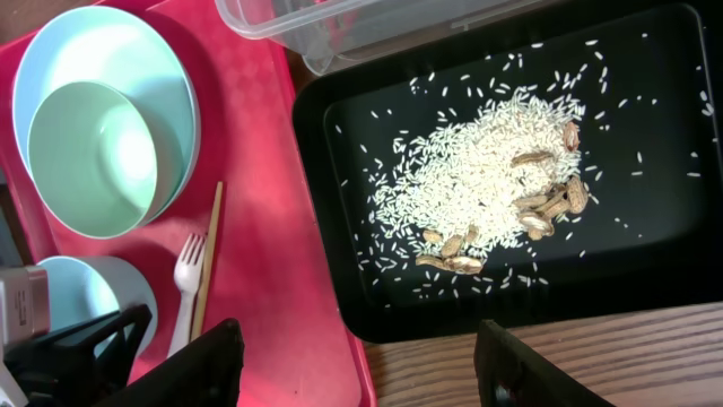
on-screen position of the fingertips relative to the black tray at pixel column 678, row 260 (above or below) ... below
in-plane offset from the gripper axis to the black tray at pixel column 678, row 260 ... 213 mm to the right, 64 mm down
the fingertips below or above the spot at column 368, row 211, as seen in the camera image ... below
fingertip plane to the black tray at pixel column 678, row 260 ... 134 mm
